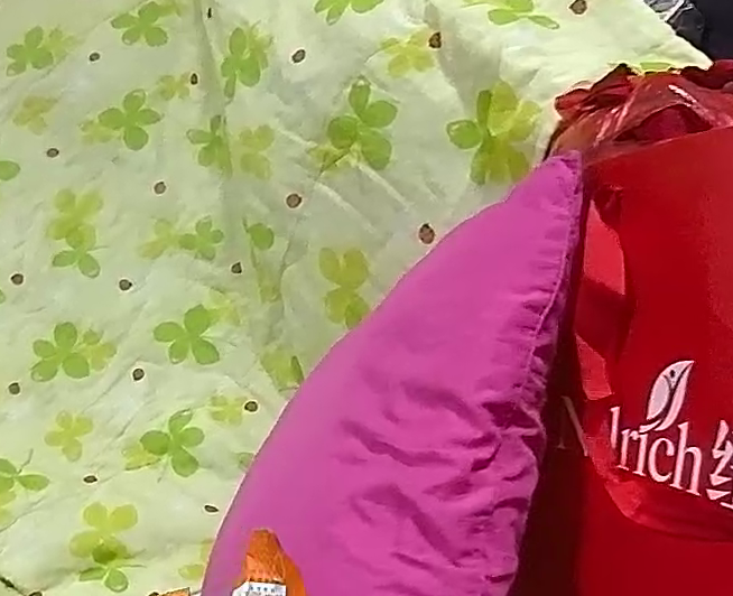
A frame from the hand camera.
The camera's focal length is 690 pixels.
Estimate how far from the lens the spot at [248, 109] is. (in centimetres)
85.0

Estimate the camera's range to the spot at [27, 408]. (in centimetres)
94.8

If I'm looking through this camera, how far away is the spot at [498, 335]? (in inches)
13.9

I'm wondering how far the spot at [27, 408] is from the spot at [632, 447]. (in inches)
35.3

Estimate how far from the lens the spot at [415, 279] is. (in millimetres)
445

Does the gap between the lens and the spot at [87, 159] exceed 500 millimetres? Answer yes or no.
Yes.

